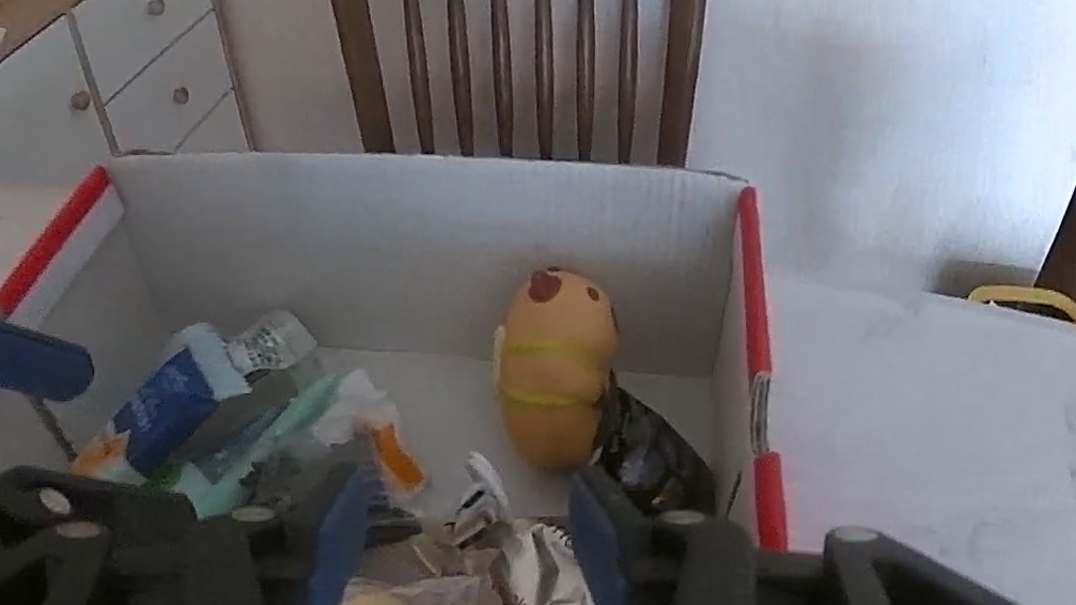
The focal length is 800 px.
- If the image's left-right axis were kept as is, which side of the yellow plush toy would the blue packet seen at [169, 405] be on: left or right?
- Left.
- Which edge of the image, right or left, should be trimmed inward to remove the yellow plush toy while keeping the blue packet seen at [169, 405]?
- Right.
